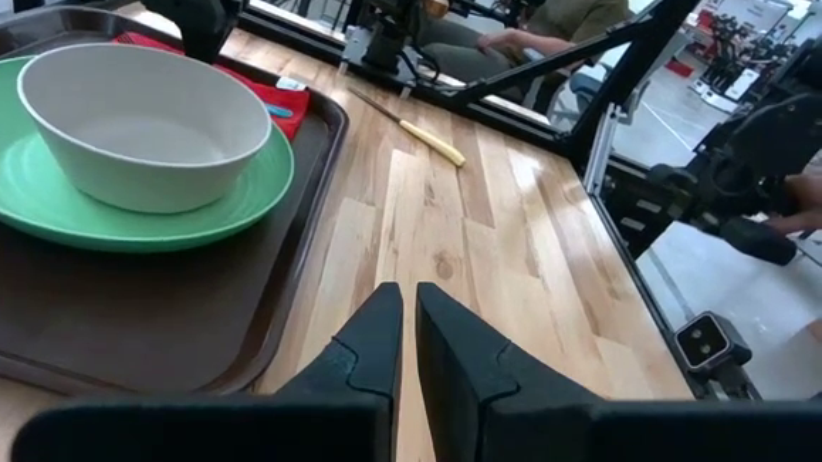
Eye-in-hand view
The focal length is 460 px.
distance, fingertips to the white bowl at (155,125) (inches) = 14.6
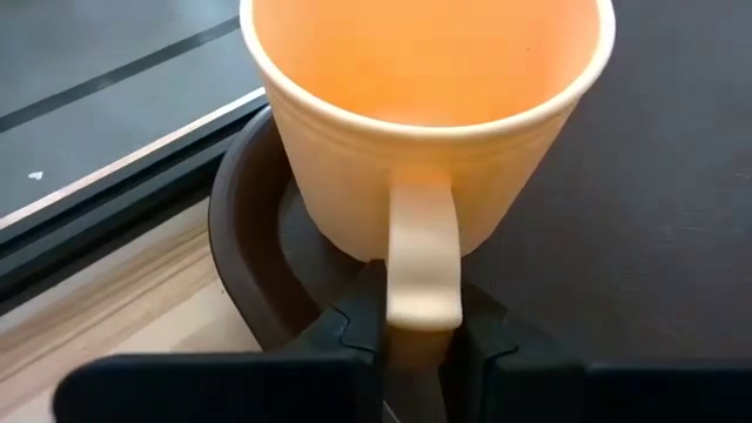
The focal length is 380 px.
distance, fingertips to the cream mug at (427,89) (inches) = 3.3
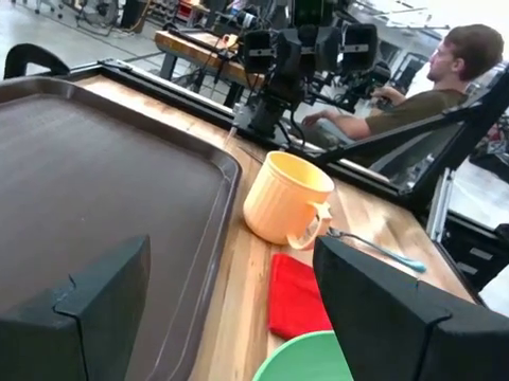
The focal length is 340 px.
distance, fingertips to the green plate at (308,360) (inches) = 7.4
